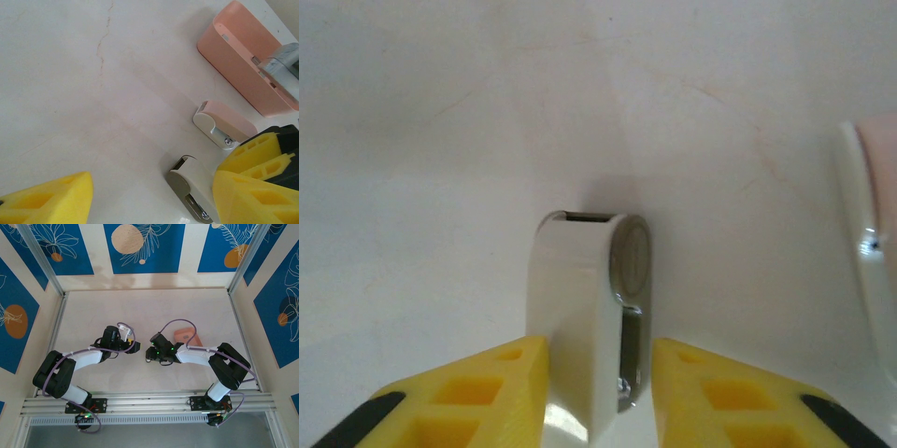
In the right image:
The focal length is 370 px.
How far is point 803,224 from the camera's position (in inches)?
3.68

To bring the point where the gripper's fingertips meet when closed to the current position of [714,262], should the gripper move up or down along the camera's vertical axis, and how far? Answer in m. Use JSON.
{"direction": "up", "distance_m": 0.023}

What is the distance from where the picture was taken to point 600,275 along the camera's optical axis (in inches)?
3.50

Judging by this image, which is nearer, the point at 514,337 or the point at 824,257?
the point at 824,257

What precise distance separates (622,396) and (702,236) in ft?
0.17

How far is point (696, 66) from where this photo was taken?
0.10 metres

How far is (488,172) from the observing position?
0.14 metres

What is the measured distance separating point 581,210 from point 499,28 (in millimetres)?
74

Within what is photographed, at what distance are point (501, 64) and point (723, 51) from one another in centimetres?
7.9

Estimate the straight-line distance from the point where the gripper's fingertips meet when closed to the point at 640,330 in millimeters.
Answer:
17

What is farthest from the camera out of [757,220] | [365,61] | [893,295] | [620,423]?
[365,61]

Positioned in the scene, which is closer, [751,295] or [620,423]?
[751,295]

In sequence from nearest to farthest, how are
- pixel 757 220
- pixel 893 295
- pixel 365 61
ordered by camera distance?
1. pixel 893 295
2. pixel 757 220
3. pixel 365 61

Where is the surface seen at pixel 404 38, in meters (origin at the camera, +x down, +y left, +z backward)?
(-0.081, 0.084, -0.158)

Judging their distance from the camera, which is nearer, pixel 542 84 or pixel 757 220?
pixel 757 220

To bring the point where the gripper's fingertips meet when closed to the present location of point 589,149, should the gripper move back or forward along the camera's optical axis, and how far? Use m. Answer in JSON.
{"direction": "forward", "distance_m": 0.026}

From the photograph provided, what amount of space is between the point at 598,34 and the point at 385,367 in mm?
188

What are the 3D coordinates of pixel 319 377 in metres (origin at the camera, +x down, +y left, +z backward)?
(0.094, 0.170, -0.223)

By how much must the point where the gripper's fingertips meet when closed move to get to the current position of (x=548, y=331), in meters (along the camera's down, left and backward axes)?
(-0.006, 0.013, 0.000)

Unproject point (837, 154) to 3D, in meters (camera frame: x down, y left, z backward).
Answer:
(-0.016, -0.057, -0.086)

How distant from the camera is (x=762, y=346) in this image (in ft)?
0.33

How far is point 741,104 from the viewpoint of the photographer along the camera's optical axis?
0.321 ft

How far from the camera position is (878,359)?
88 millimetres

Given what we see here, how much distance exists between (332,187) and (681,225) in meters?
0.19

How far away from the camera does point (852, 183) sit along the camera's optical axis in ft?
0.26

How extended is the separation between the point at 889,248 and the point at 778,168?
3.5 centimetres

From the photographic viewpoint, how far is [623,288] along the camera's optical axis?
95 mm
